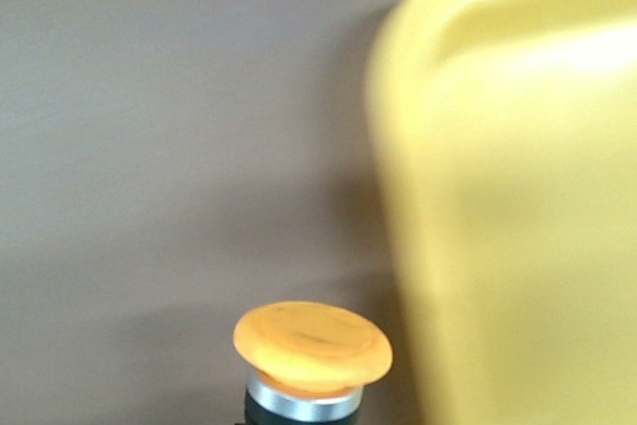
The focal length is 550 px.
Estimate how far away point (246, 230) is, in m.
0.20
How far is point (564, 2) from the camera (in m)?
0.18
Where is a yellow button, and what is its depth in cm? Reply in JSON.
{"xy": [315, 350], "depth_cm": 12.7}
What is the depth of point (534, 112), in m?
0.21
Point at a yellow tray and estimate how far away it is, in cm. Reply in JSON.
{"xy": [569, 95], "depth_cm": 20.9}
